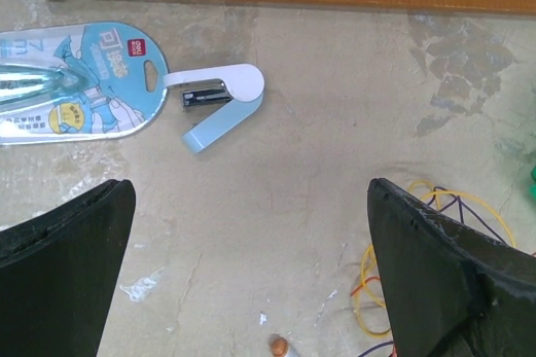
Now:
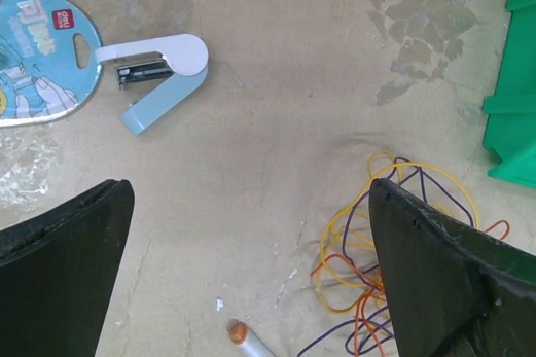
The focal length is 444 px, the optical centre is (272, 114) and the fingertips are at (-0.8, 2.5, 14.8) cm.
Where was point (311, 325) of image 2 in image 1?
[348, 346]
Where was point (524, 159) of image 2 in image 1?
out of view
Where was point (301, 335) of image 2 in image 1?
[339, 355]
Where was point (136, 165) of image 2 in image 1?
[192, 181]
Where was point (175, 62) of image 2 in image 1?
[234, 88]
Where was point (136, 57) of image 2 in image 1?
[199, 83]
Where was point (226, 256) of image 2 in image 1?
[271, 273]
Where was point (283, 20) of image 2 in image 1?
[331, 53]
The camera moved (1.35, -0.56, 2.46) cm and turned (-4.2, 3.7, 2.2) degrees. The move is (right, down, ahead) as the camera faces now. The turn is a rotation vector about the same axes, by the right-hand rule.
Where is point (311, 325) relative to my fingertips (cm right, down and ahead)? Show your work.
Same point in image 1: (348, 346)
Lens distortion: small
With the camera's turn undone = (348, 346) rotated by (4.2, -3.7, -2.2) degrees = (325, 302)
Shift in y = 302 - 325 = -23 px
Pixels from centre = 302 - 114 = 188 px
Depth = (focal length * move down - pixels from centre * move ahead) / shift = (444 * (-0.56) - 188 * 2.46) / (-23) = (-248.64 - 462.48) / (-23) = -711.12 / (-23) = 30.9 cm
Right of the camera = (x - centre x) * depth / focal length = (311 - 272) * 30.9 / 444 = 2.7 cm
Down from the camera = (y - centre y) * depth / focal length = (325 - 114) * 30.9 / 444 = 14.7 cm
Offset = (right, down, depth) - fingertips = (2.7, 14.7, 30.9) - (-0.8, 2.5, 14.8) = (3.5, 12.2, 16.1) cm
Would the fingertips close on that exact spot? no
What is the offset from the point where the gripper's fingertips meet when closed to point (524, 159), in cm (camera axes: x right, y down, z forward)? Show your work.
Same point in image 1: out of view, so can't triangulate
Depth ≈ 30.9 cm
Right of the camera ≈ 17.7 cm
Down from the camera ≈ 3.2 cm
Offset = (right, down, depth) - fingertips = (17.7, 3.2, 30.9) - (-0.8, 2.5, 14.8) = (18.5, 0.7, 16.1) cm
Would the fingertips close on that exact spot? no
